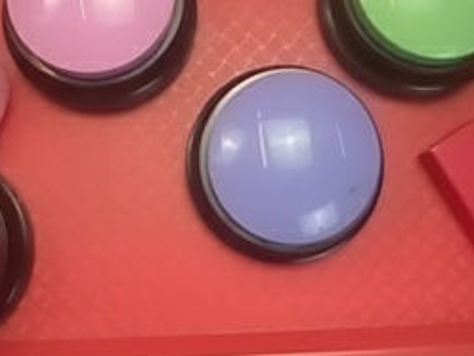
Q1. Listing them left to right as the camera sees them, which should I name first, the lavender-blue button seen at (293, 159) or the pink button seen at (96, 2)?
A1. The pink button

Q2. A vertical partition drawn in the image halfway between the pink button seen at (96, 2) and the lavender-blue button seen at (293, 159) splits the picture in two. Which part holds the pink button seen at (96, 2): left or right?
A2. Left

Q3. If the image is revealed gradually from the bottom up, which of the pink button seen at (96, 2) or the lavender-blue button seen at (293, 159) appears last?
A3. The pink button

